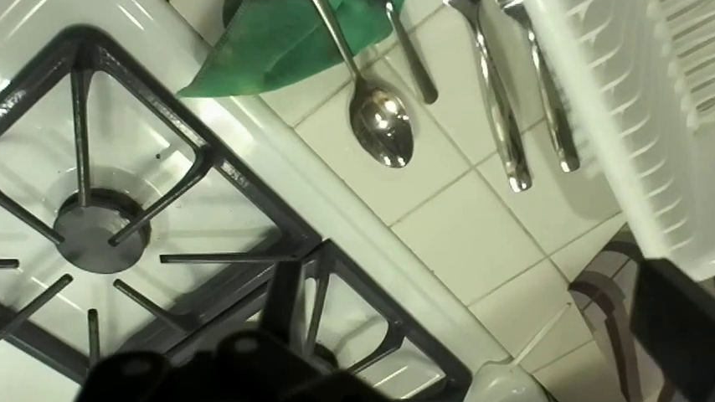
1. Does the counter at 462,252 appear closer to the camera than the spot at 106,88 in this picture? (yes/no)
no
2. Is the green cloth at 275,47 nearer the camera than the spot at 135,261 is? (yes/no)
yes
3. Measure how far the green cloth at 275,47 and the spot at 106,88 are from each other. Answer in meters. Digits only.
0.145
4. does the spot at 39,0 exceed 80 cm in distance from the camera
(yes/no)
no
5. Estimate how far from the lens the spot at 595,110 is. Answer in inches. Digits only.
12.4
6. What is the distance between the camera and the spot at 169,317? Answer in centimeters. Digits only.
49.3
